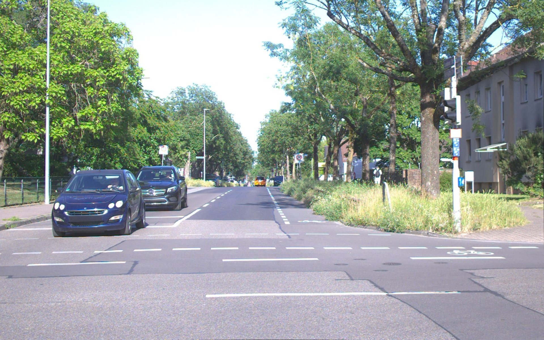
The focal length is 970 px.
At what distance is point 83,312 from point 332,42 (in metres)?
44.5

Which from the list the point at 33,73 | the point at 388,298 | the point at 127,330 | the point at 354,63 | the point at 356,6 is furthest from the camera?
the point at 354,63

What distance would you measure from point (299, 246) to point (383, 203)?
7.18 meters

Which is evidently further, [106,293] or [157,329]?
[106,293]

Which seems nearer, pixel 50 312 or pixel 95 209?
pixel 50 312

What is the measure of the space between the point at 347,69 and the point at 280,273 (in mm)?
32003

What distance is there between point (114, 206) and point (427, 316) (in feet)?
40.2

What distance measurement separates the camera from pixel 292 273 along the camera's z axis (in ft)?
43.4

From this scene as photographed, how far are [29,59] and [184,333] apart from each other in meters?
32.7

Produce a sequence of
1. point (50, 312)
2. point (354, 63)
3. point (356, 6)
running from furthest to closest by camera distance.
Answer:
point (354, 63) → point (356, 6) → point (50, 312)

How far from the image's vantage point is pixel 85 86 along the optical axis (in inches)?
1657

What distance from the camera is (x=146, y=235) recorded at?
20771mm

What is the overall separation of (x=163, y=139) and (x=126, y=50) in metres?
27.2

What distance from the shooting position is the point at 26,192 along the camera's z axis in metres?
36.7

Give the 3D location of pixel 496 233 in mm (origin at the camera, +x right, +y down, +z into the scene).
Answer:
(4916, 1431, 21077)

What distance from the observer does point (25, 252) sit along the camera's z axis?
56.3 ft

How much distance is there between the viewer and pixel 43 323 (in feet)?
30.3

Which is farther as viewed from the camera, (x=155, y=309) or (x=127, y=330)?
(x=155, y=309)

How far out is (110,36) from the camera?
40.7 m

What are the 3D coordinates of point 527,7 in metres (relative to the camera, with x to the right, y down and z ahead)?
(6.25, -3.85, 23.60)

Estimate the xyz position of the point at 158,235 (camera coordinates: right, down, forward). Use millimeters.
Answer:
(-2382, 1455, 20780)

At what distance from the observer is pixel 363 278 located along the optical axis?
12.8 meters

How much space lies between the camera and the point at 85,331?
878cm
